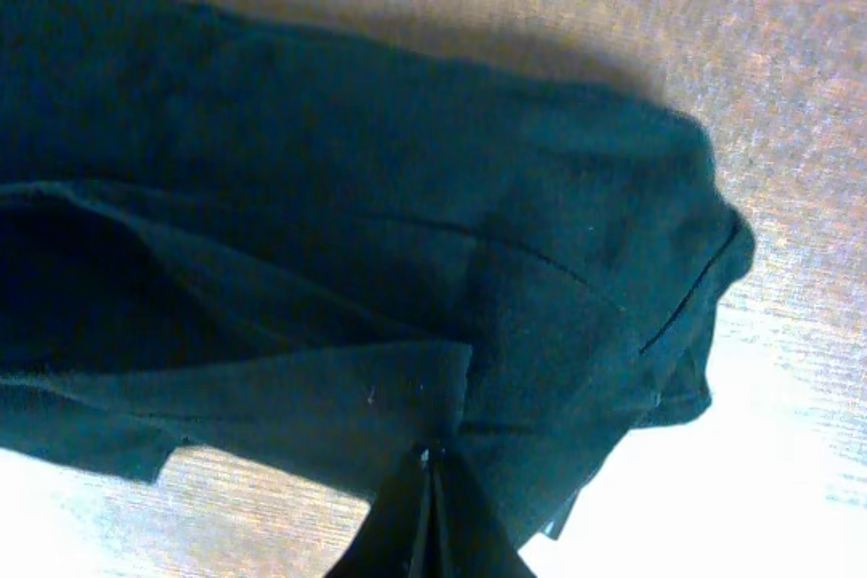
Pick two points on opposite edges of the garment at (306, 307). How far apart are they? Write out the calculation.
Actual span: about 13.7 cm
Opposite edges: (280, 466), (352, 37)
Apparent span = sqrt((352 - 280)^2 + (466 - 37)^2) = 435 px
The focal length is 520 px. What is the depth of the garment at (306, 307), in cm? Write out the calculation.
Depth = focal length * actual span / apparent span = 520 * 13.7 / 435 = 16.4 cm
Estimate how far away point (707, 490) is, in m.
0.174
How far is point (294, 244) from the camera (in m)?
0.161
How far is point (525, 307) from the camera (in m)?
0.161
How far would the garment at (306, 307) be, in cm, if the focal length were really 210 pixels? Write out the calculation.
Depth = focal length * actual span / apparent span = 210 * 13.7 / 435 = 6.6 cm
